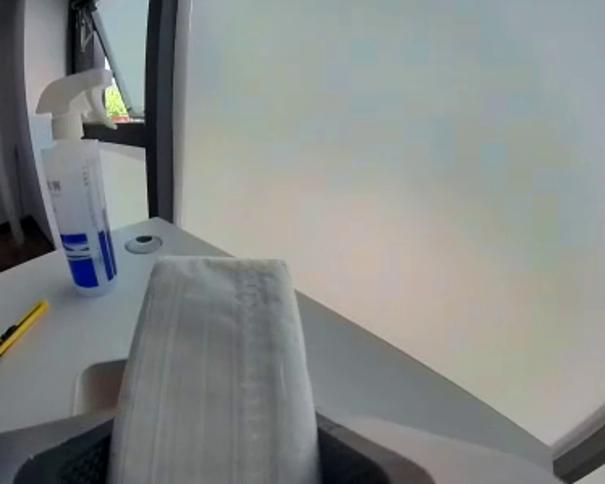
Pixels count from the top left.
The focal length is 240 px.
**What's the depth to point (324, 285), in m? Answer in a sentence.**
Point (324, 285) appears at a camera distance of 0.714 meters.

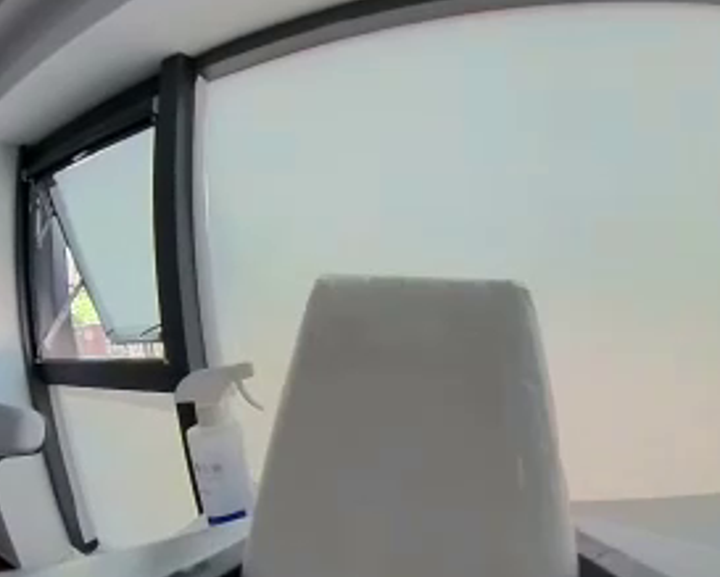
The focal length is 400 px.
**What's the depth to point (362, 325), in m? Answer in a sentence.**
Point (362, 325) appears at a camera distance of 0.104 meters.

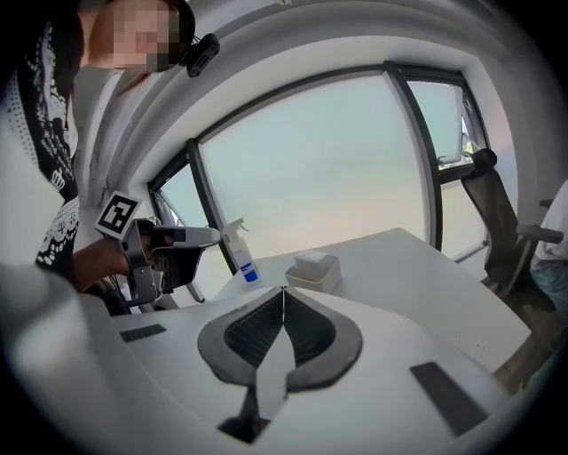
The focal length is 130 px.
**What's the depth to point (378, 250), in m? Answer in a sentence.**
Point (378, 250) appears at a camera distance of 0.419 meters.

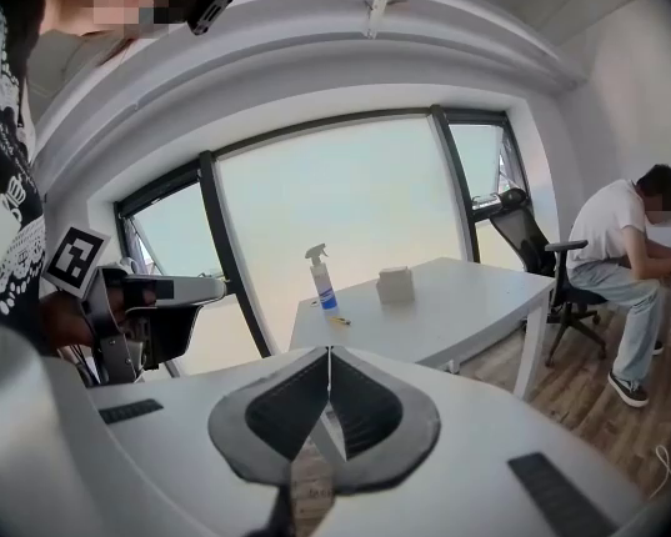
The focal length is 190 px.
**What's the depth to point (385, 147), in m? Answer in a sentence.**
Point (385, 147) appears at a camera distance of 1.143 meters.

